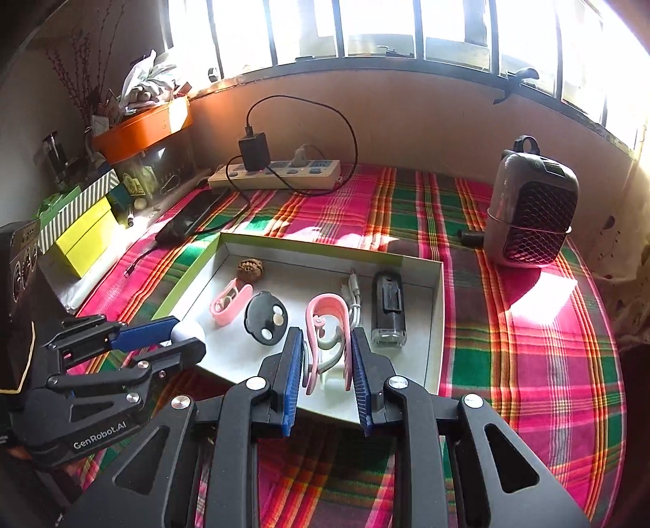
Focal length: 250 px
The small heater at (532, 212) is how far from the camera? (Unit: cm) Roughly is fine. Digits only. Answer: 18
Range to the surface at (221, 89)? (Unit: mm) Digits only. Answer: 421
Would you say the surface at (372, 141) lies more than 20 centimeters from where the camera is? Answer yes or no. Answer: Yes
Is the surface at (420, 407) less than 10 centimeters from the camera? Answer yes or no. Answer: Yes
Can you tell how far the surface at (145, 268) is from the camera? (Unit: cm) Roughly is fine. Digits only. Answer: 30
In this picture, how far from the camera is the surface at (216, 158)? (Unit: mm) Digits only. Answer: 544
